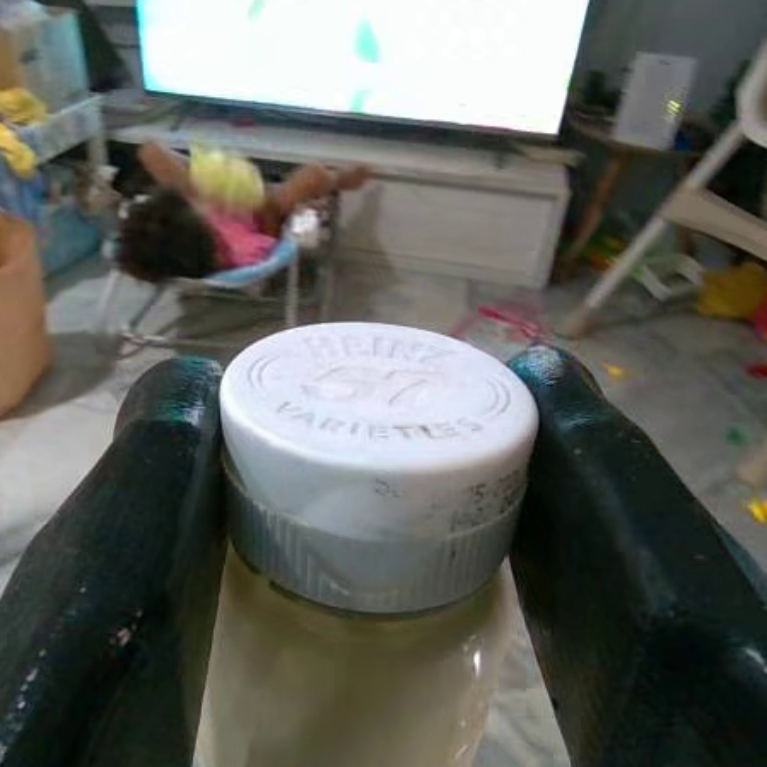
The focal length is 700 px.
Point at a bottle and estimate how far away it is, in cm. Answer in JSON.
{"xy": [378, 441], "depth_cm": 6.7}
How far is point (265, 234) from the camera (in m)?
1.454
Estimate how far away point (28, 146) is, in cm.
145.6
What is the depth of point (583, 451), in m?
0.069
